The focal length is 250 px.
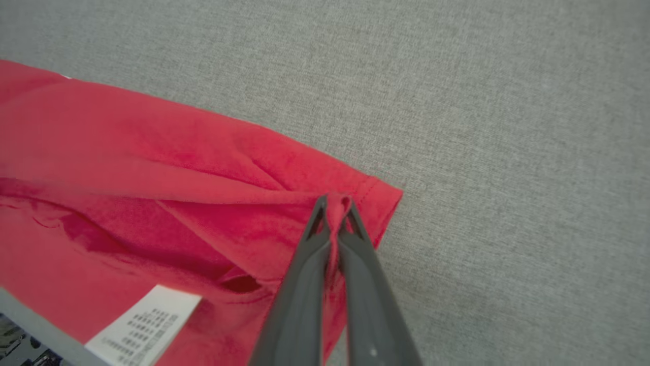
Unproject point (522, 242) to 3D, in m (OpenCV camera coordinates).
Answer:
(0.098, 0.030, 0.122)

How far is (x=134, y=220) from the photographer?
0.137 meters

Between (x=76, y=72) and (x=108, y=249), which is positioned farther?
(x=76, y=72)

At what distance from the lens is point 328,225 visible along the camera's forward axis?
0.087m

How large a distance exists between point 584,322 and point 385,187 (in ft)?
0.380

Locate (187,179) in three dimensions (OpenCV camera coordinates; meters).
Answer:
(-0.071, -0.001, 0.128)

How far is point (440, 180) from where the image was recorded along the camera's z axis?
0.130 m

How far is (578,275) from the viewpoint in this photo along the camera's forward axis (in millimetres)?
117

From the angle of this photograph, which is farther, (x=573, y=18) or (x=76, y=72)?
(x=76, y=72)

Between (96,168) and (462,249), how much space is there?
0.202 meters

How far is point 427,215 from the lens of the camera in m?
0.129

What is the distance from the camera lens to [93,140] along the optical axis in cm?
14.2

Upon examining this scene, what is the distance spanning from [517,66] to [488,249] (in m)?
0.102

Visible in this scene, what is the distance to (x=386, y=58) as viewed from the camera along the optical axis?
14.3 centimetres

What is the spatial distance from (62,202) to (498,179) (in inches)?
9.78

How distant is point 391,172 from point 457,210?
0.038 metres

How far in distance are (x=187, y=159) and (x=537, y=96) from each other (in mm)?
193

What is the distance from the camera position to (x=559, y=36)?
137mm

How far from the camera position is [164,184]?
12.7 centimetres

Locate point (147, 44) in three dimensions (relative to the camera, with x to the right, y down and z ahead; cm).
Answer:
(-11.9, -9.2, 16.3)
